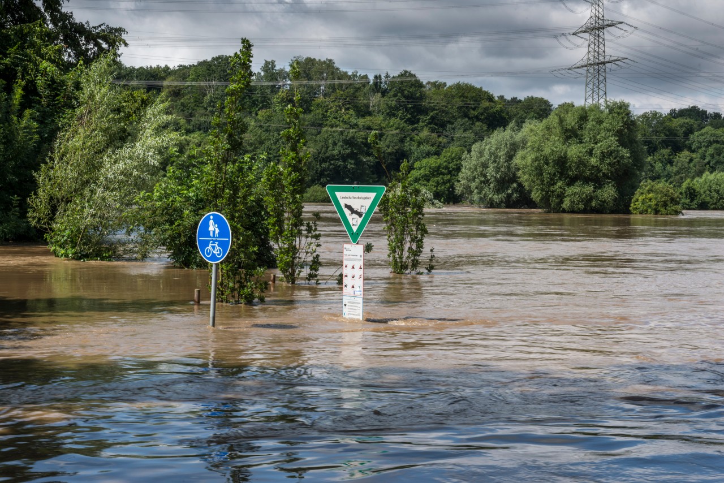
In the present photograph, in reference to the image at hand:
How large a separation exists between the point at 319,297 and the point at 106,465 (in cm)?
1225

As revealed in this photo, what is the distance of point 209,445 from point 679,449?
3.78 m

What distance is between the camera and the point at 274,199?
19.5m

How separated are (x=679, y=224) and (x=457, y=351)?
56491 mm

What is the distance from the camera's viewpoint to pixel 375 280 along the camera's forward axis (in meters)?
22.0

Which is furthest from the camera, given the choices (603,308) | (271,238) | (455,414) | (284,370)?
(271,238)

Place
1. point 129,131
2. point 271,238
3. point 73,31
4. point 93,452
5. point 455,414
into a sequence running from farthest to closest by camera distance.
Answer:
point 73,31 > point 129,131 > point 271,238 > point 455,414 > point 93,452

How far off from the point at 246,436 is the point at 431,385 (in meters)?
2.80

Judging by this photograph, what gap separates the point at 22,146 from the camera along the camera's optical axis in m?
31.5

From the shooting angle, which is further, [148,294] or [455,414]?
[148,294]

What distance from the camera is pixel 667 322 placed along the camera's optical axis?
47.6 ft

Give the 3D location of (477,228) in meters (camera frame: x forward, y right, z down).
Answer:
(54.38, 7.67, -0.88)

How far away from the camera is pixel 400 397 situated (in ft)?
27.6

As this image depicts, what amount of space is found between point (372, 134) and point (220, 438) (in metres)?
14.6

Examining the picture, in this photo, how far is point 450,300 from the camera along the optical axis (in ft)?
58.2

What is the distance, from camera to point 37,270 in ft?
76.1

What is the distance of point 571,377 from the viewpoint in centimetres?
959

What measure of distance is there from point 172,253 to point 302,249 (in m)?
6.99

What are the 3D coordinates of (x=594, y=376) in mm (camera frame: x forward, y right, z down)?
(9656, 2739, 1594)

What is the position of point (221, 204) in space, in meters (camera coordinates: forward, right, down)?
(16.11, -2.76, -0.73)

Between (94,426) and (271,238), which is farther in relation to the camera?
(271,238)

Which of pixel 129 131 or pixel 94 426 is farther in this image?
pixel 129 131

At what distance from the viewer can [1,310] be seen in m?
15.1
